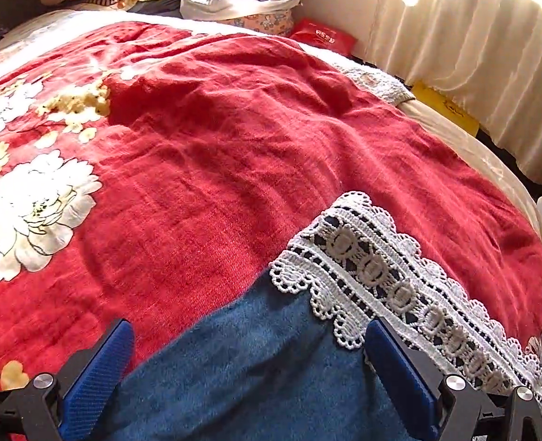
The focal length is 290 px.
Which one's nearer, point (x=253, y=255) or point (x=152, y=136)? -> point (x=253, y=255)
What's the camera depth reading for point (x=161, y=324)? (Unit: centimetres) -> 11.6 centimeters
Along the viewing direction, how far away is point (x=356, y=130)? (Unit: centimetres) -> 22.7 centimeters
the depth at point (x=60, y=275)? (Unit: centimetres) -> 12.5 centimeters
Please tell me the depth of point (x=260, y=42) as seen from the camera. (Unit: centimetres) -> 24.3 centimeters
